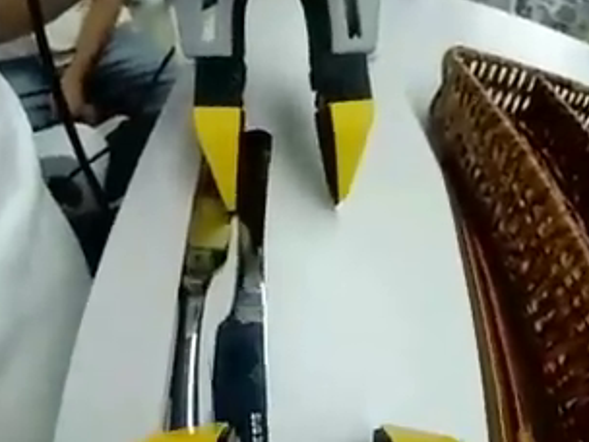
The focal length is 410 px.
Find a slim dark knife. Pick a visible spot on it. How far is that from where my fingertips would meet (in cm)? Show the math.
Where the fingertips would meet: at (326, 432), depth ≈ 12.8 cm
Slim dark knife: at (241, 398), depth ≈ 14.3 cm
Forward = object depth - fingertip depth = 14.3 - 12.8 = 1.5 cm
Right of the fingertips ≈ -3.0 cm
Down from the fingertips ≈ -0.7 cm
Total distance = √(forward² + right² + down²) = √(1.5² + (-3.0)² + (-0.7)²) = 3.4 cm
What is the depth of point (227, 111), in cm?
16.9
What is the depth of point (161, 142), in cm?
23.8
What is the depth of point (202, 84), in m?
0.17
